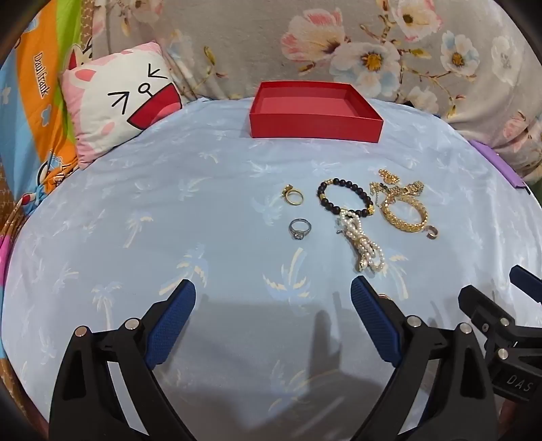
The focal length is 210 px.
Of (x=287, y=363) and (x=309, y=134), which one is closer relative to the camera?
(x=287, y=363)

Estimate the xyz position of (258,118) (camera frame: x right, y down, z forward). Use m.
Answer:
(-0.022, -0.172, 0.322)

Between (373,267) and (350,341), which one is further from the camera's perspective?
(373,267)

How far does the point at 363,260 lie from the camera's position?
15.2 cm

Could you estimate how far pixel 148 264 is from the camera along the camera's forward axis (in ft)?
0.54

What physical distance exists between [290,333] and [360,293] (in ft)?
0.18

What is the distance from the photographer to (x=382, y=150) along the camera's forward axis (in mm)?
315

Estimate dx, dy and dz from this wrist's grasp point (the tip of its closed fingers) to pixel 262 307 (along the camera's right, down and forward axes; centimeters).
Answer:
(-0.6, 2.7, 0.9)

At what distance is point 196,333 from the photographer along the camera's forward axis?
0.12 meters

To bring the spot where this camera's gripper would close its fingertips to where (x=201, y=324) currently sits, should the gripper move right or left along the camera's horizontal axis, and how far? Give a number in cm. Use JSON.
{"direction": "left", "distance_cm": 5.0}

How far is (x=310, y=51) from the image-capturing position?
1.423 ft

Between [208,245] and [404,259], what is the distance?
179 mm

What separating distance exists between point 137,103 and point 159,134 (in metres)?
0.12

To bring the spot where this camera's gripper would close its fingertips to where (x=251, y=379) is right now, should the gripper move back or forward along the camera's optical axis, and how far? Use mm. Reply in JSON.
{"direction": "back", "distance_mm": 29}

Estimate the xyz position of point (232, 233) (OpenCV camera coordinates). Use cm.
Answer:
(-3.6, 1.2, 19.0)

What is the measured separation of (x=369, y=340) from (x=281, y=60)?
2.128ft

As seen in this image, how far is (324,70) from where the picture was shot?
478 millimetres

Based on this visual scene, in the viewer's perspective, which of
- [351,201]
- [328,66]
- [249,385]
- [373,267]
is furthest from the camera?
[328,66]

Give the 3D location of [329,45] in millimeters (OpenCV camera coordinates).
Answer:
(161, -480, 408)

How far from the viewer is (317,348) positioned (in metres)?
0.12

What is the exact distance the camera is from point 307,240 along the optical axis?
0.18 m

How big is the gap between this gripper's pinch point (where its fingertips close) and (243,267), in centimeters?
4.0

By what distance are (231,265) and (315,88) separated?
1.681 feet

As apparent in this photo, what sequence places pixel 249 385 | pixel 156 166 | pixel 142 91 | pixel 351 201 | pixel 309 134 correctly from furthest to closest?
pixel 142 91, pixel 309 134, pixel 156 166, pixel 351 201, pixel 249 385

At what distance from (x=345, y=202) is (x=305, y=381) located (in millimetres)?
178

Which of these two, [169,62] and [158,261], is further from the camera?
[169,62]

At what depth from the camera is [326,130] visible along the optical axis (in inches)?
12.98
